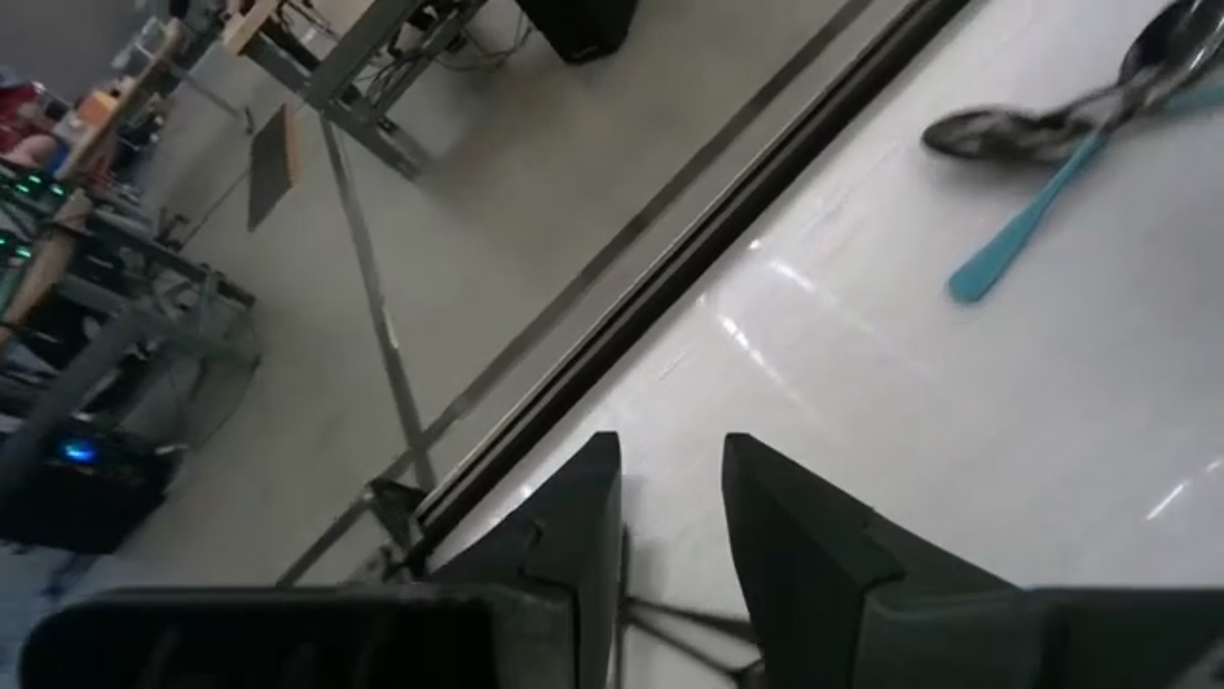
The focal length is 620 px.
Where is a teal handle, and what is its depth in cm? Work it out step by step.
Position in the image: (970, 284)
Opposite edges: (954, 299), (1097, 154)
Apparent span = √((1097 − 954)² + (299 − 154)²) = 204 px
Real span ≈ 9.5 cm
Distance from the camera = focal length × real span ÷ apparent span = 620 × 9.5 ÷ 204 = 28.9 cm
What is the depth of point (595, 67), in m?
2.317
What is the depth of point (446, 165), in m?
2.659
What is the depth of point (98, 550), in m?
2.829
